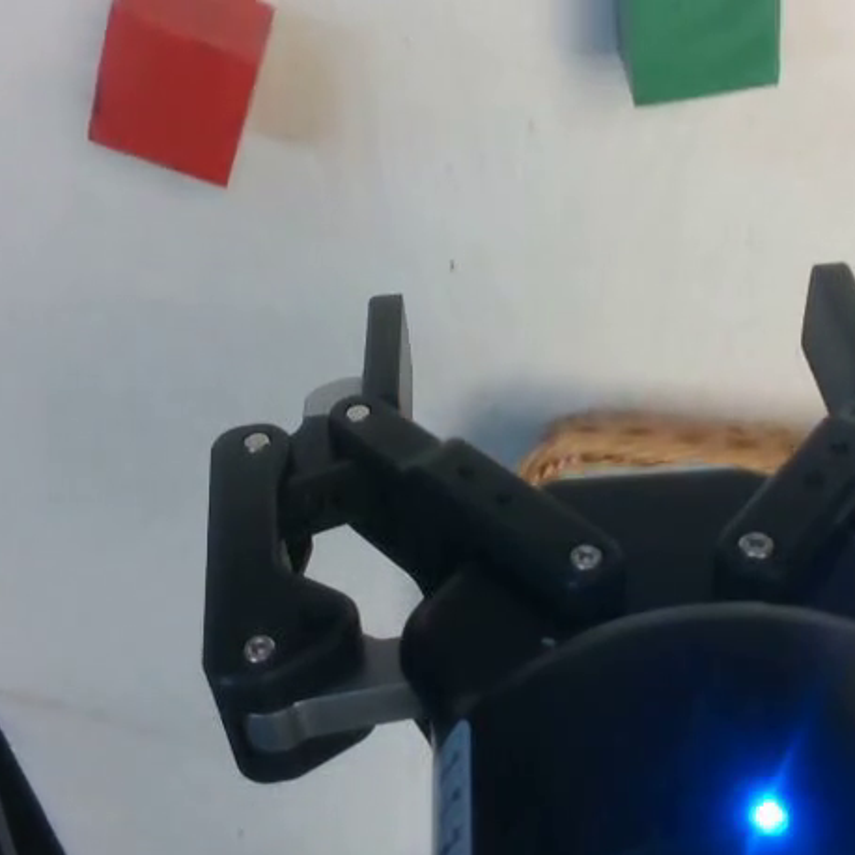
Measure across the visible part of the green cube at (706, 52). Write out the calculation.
Actual size: about 5.0 cm
Edges: (622, 52), (779, 52)
Size in pixels = 779 - 622 = 157 px
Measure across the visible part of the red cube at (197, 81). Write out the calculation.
Actual size: about 4.8 cm
Edges: (103, 56), (251, 96)
Size in pixels = sqrt((251 - 103)^2 + (96 - 56)^2) = 153 px
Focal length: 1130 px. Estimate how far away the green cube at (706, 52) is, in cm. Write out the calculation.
Distance = focal length * actual size / size in pixels = 1130 * 5.0 / 157 = 36.0 cm
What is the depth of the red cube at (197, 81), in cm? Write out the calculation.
Distance = focal length * actual size / size in pixels = 1130 * 4.8 / 153 = 35.5 cm
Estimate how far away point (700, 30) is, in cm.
36.8
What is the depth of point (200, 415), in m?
0.54
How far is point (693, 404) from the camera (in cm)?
53.2
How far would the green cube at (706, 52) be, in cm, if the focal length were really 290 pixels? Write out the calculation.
Distance = focal length * actual size / size in pixels = 290 * 5.0 / 157 = 9.2 cm
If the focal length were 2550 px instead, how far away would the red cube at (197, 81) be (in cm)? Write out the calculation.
Distance = focal length * actual size / size in pixels = 2550 * 4.8 / 153 = 80.0 cm
